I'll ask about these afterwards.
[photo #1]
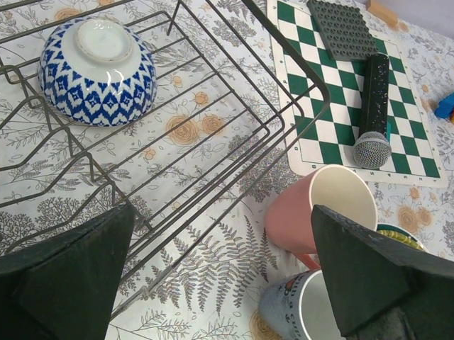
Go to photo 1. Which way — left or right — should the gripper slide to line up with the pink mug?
right

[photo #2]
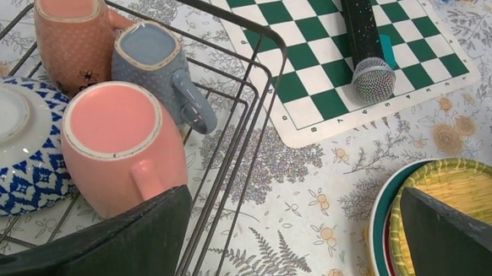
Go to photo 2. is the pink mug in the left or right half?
left

